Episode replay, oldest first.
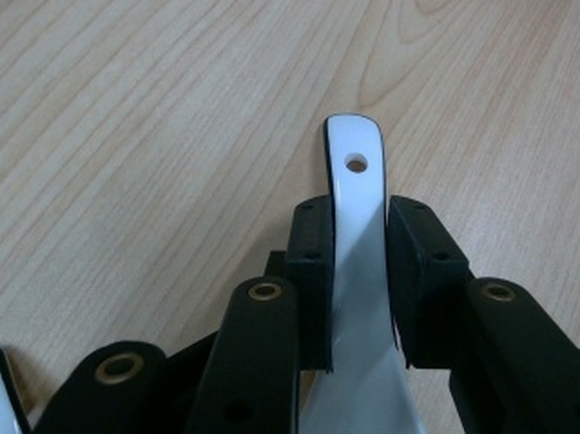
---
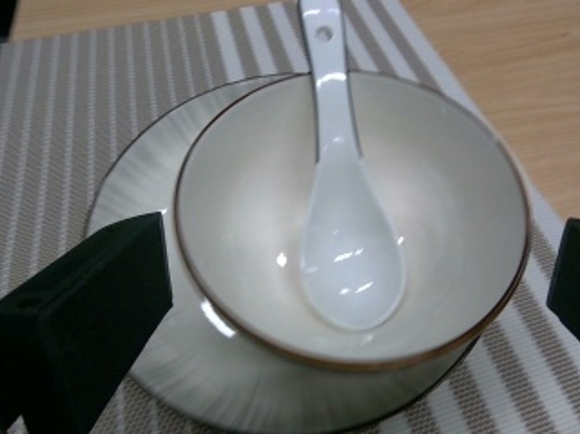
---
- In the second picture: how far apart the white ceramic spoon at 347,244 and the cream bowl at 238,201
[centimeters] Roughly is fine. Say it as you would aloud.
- five centimetres
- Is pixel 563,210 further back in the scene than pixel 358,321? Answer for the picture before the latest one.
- yes
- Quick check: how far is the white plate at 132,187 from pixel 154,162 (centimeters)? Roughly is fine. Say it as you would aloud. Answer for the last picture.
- two centimetres
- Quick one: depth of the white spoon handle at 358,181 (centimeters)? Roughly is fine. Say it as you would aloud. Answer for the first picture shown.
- ten centimetres
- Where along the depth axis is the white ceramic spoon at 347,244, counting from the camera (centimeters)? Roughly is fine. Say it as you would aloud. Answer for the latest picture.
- sixteen centimetres
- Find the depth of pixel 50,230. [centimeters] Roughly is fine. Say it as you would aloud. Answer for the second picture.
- twenty-one centimetres
